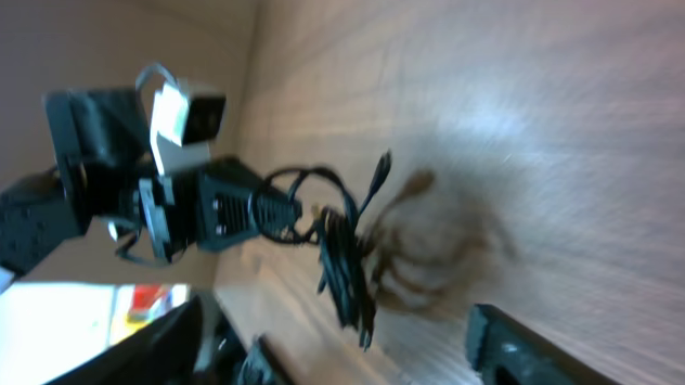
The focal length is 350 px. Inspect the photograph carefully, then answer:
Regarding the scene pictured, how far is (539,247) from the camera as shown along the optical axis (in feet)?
0.76

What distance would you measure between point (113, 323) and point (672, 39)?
251.6 cm

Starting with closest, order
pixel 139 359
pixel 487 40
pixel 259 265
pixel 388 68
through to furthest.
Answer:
pixel 139 359, pixel 487 40, pixel 388 68, pixel 259 265

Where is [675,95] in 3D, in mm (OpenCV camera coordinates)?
(174, -50, 183)

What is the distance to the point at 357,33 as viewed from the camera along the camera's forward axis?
0.47 m

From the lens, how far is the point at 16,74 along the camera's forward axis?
0.68 m

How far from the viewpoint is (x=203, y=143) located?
0.28 meters

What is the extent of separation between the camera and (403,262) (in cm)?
34.0

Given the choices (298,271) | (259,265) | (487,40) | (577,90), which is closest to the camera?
(577,90)

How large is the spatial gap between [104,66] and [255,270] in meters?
0.56

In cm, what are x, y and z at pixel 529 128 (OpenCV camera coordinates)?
(13.2, -4.5, 24.8)

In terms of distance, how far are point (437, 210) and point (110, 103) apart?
290 mm

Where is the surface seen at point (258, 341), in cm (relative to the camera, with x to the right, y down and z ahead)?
(-14.3, 25.3, 59.8)

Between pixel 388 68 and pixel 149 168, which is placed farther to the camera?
pixel 388 68

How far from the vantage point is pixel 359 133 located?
1.419ft

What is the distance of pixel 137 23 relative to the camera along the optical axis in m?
0.78

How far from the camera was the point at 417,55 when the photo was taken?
35.9 centimetres

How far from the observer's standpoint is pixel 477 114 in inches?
11.31

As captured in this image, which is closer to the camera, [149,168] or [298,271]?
[149,168]

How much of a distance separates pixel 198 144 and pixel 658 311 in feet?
1.02

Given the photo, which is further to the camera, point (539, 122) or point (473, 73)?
point (473, 73)

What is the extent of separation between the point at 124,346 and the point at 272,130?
0.66m

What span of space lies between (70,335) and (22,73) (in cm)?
182.6
